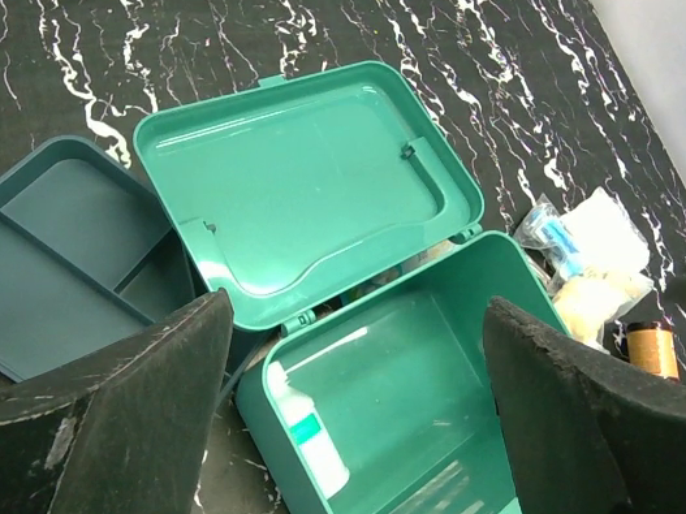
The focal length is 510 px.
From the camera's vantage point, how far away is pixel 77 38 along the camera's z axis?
1.432 ft

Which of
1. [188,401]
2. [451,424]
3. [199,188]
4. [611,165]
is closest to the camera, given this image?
[188,401]

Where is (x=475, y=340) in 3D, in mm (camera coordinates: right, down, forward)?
(120, 75, 458)

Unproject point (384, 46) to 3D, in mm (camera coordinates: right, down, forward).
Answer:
(47, -236, 564)

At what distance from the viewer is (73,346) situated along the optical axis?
36.0 centimetres

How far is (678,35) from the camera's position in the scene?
701 millimetres

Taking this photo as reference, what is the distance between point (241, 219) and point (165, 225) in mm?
102

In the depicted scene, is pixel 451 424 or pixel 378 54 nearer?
pixel 451 424

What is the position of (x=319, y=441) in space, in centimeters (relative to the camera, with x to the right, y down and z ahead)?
(-1.6, 12.8, 35.8)

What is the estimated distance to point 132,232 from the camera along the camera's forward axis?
398mm

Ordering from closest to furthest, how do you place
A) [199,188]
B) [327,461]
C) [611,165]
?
[199,188] < [327,461] < [611,165]

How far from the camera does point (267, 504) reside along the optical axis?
375 millimetres

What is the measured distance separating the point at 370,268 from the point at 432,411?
6.94 inches

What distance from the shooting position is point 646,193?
0.65 meters

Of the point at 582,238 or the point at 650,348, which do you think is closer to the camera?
the point at 650,348

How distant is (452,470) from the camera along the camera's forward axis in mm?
404

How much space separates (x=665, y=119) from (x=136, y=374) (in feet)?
2.76

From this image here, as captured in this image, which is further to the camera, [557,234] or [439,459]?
[557,234]

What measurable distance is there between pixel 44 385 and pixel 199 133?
0.947 feet

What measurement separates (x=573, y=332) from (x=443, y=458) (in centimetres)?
17.8

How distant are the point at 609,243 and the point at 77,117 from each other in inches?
21.70

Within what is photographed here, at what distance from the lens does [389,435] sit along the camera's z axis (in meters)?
0.42

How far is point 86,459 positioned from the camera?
0.08 metres
